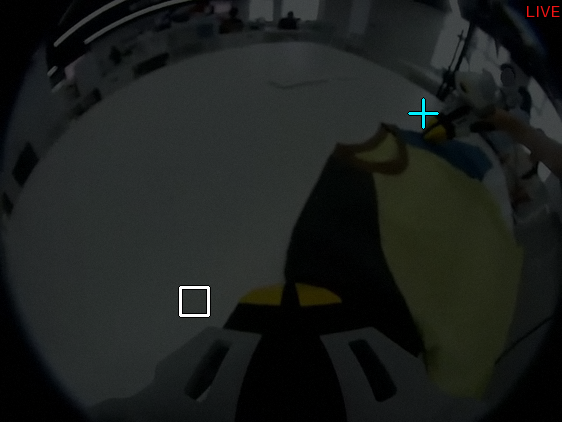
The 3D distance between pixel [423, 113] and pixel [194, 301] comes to 22.7 inches.
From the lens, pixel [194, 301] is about 4.3 inches away.
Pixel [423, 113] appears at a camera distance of 13.7 inches.
